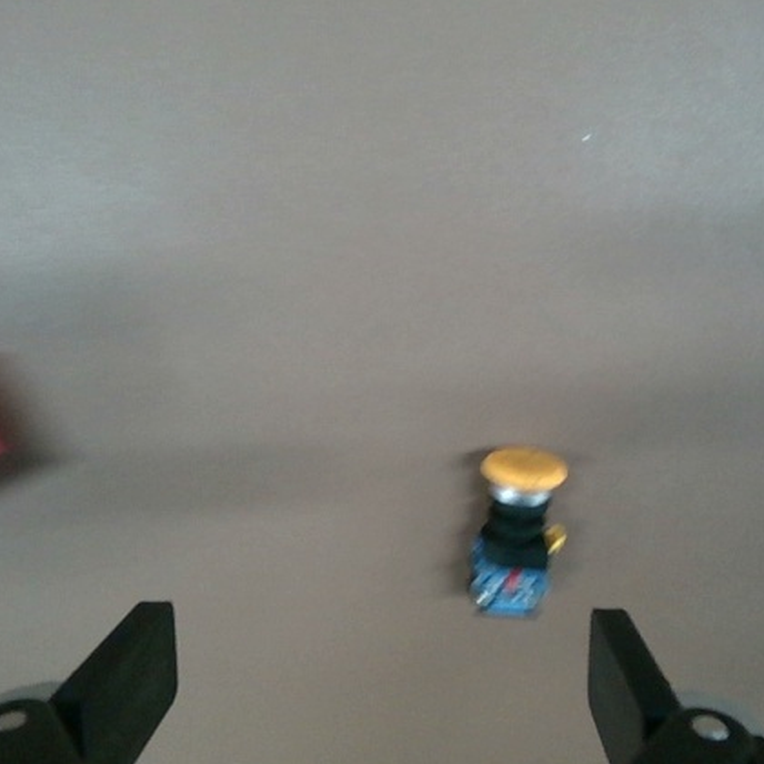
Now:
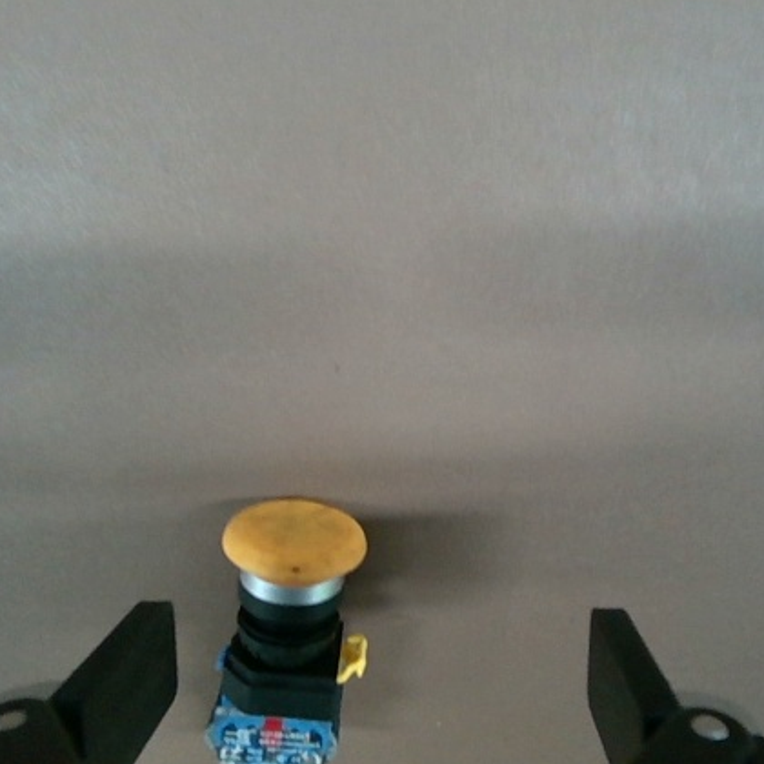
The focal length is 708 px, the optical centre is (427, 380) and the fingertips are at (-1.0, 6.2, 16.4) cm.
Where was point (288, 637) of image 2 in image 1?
[520, 525]
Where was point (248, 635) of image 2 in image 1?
[496, 523]
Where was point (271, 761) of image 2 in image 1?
[508, 602]
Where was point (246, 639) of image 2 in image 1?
[495, 525]
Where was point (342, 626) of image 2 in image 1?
[548, 520]
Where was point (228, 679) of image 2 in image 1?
[485, 549]
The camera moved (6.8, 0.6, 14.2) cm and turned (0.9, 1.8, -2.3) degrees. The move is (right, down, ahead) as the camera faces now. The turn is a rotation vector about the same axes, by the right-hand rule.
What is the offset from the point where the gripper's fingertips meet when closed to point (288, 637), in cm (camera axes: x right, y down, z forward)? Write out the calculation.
Same point in image 1: (520, 525)
Lens distortion: small
Corrected for the turn = (520, 525) rotated by (-0.9, -1.8, 2.3) degrees = (492, 539)
Shift in x = 492 - 288 = 204 px
Pixels from centre = 492 - 427 = 65 px
Depth = (focal length * move right - pixels from centre * move ahead) / shift = (708 * 6.8 - 65 * 14.2) / 204 = (4814.4 - 923) / 204 = 3891.4 / 204 = 19.1 cm
Right of the camera = (x - centre x) * depth / focal length = (288 - 427) * 19.1 / 708 = -3.7 cm
Down from the camera = (y - centre y) * depth / focal length = (637 - 380) * 19.1 / 708 = 6.9 cm
From the fingertips = (right, down, depth) - fingertips = (-3.7, 6.9, 19.1) - (-1.0, 6.2, 16.4) = (-2.7, 0.7, 2.7) cm
Between the fingers? no
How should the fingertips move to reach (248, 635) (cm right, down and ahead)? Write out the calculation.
Same point in image 1: (496, 523)
Lens distortion: small
Corrected for the turn = (496, 523) rotated by (-0.9, -1.8, 2.3) degrees = (468, 536)
Shift in x = 468 - 248 = 220 px
Pixels from centre = 468 - 427 = 41 px
Depth = (focal length * move right - pixels from centre * move ahead) / shift = (708 * 6.8 - 41 * 14.2) / 220 = (4814.4 - 582.2) / 220 = 4232.2 / 220 = 19.2 cm
Right of the camera = (x - centre x) * depth / focal length = (248 - 427) * 19.2 / 708 = -4.9 cm
Down from the camera = (y - centre y) * depth / focal length = (635 - 380) * 19.2 / 708 = 6.9 cm
From the fingertips = (right, down, depth) - fingertips = (-4.9, 6.9, 19.2) - (-1.0, 6.2, 16.4) = (-3.9, 0.7, 2.8) cm
Between the fingers? no
